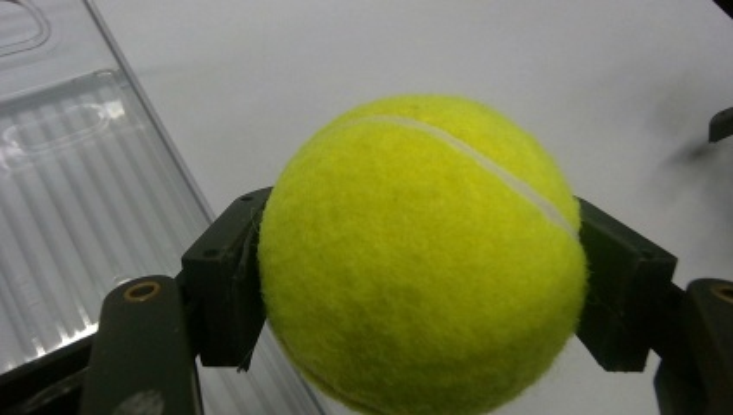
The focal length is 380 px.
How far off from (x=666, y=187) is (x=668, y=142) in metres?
0.048

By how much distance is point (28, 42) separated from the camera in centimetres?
22.3

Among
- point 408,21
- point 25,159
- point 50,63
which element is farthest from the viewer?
point 408,21

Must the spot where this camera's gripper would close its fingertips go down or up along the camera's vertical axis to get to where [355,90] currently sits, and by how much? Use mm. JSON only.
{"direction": "up", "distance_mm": 86}

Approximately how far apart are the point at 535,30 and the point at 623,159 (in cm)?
13.8

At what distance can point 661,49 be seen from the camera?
14.47 inches

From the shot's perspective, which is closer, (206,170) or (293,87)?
(206,170)

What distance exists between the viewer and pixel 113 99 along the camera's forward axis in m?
0.225

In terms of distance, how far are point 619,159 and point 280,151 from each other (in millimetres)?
270

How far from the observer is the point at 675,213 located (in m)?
0.299

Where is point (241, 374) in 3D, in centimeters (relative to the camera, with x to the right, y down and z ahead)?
(-6.4, 8.5, 19.0)

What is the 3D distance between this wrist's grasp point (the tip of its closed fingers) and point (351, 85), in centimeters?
18.3

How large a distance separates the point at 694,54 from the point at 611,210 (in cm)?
23.0

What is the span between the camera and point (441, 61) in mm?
297

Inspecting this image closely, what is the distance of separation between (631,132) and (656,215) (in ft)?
0.248

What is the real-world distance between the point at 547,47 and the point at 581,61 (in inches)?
1.40

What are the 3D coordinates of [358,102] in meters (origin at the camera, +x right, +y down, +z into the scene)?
(-0.006, -0.074, 0.265)

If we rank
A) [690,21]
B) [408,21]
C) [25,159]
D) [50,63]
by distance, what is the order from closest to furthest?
[25,159] → [50,63] → [408,21] → [690,21]

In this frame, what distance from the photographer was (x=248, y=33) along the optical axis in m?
0.264

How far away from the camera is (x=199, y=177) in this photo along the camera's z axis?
8.73 inches

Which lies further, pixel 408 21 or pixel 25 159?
pixel 408 21

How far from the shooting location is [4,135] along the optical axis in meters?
0.205

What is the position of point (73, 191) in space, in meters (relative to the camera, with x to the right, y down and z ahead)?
(-0.160, -0.009, 0.203)

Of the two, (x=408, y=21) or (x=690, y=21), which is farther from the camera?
(x=690, y=21)

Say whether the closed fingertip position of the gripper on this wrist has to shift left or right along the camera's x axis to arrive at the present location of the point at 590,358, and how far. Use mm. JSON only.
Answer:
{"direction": "right", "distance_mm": 133}

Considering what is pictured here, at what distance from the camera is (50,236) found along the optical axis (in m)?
0.194

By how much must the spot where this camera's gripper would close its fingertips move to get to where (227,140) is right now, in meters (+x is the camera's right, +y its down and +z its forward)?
(-0.097, -0.044, 0.122)
